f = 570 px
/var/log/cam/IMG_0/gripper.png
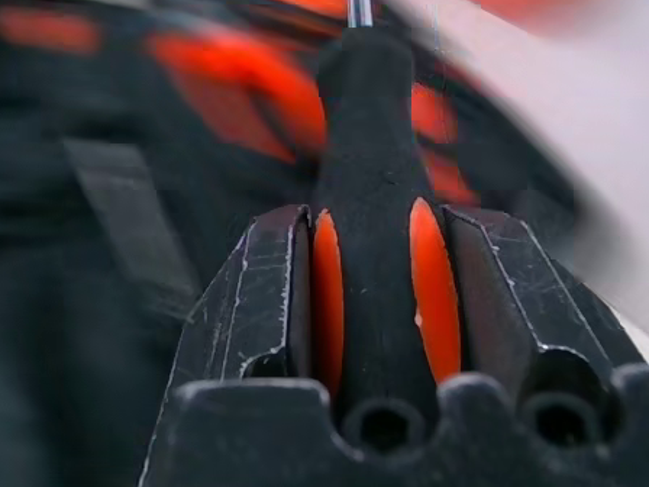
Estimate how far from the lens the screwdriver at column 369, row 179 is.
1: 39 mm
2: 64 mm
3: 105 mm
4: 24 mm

3

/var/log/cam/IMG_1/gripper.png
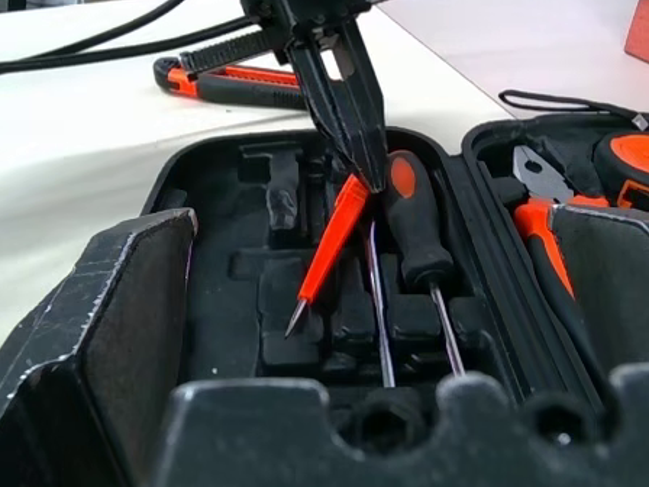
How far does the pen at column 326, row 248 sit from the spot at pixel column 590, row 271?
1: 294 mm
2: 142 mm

2

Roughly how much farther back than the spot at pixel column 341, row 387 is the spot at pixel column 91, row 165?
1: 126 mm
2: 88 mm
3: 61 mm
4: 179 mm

1

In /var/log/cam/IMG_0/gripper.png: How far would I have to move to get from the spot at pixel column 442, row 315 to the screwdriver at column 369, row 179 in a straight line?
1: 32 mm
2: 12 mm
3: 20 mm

1

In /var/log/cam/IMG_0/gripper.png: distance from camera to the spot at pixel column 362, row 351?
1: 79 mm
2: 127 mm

1

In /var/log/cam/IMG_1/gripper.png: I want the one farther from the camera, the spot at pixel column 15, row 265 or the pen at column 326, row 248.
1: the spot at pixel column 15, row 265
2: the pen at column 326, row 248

1

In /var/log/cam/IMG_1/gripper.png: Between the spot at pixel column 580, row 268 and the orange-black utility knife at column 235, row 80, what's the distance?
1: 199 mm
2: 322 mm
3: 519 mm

2

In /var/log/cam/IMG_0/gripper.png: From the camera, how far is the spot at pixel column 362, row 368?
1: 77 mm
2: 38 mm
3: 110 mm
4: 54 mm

1

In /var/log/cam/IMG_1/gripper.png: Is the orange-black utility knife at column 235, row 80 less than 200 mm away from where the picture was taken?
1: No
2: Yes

1

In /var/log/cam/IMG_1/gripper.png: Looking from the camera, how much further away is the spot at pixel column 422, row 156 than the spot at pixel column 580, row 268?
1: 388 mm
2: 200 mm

2

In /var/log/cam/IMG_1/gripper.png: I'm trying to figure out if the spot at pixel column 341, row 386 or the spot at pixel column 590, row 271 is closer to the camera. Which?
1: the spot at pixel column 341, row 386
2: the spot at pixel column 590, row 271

2

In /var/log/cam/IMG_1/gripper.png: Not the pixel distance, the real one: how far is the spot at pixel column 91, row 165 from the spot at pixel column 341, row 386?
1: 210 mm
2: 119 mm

1

